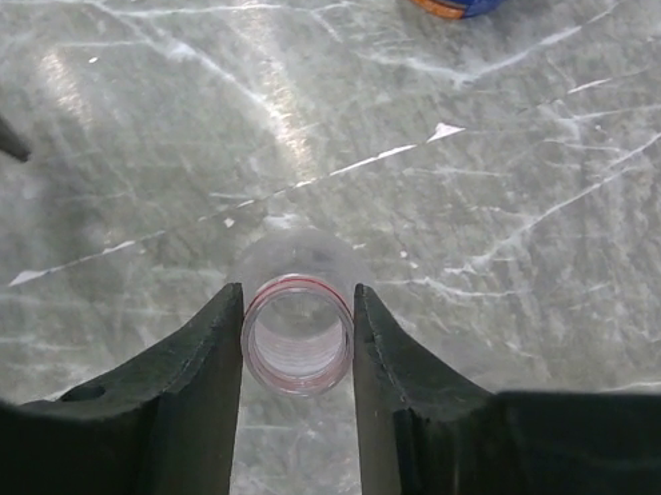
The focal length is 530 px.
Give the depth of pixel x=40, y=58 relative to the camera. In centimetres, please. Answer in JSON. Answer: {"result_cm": 34.1}
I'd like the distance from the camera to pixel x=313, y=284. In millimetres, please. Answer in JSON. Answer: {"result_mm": 145}
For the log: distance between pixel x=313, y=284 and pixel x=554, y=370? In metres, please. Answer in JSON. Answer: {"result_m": 0.294}
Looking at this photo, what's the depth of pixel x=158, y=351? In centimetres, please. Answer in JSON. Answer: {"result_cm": 9.6}
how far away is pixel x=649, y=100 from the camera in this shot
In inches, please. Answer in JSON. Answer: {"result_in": 14.9}
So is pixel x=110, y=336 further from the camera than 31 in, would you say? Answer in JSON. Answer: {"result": false}
